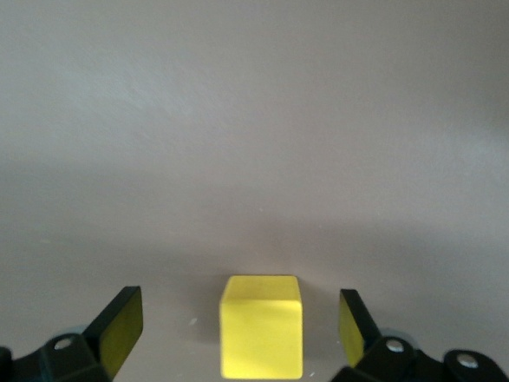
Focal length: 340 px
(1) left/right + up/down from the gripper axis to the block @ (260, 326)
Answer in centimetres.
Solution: 0.8 centimetres to the right, then 3.9 centimetres down
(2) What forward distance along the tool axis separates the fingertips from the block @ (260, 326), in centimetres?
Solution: 3.9 centimetres
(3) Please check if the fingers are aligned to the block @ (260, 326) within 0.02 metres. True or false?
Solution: false
